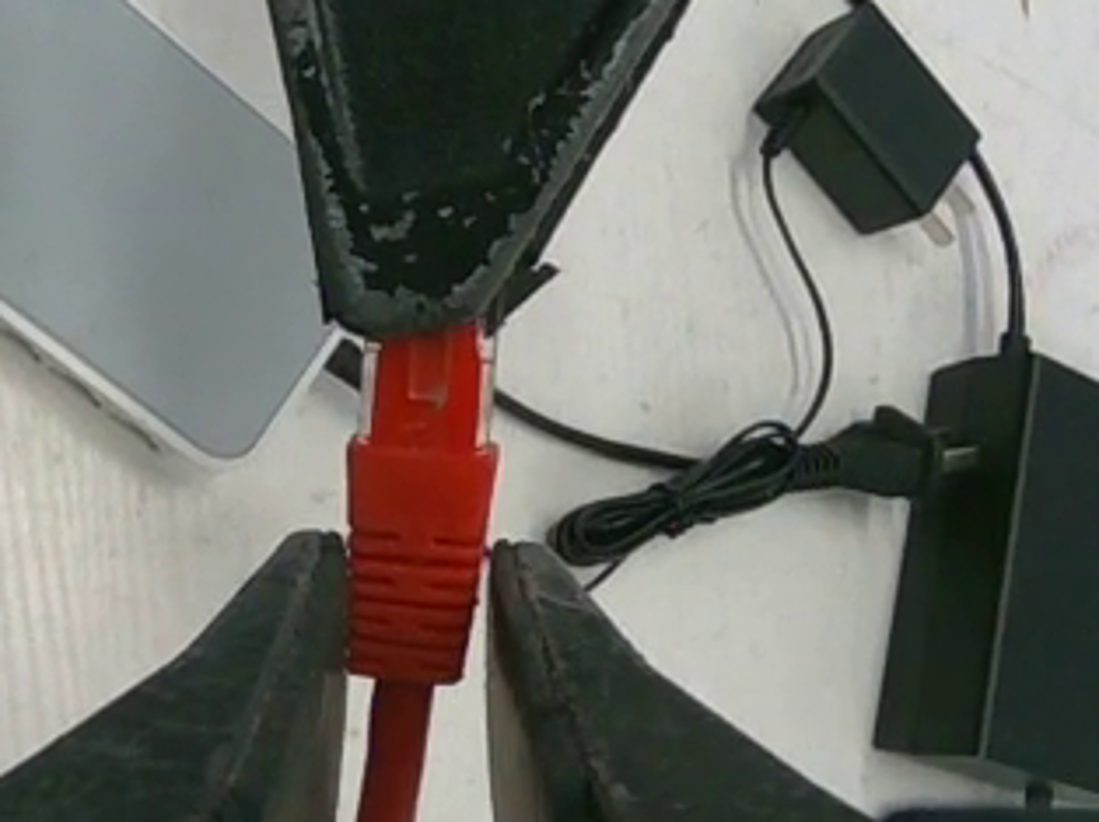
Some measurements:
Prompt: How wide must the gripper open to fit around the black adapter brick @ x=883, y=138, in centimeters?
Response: 5.2 centimeters.

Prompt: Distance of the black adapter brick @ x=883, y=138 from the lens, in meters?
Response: 0.391 meters.

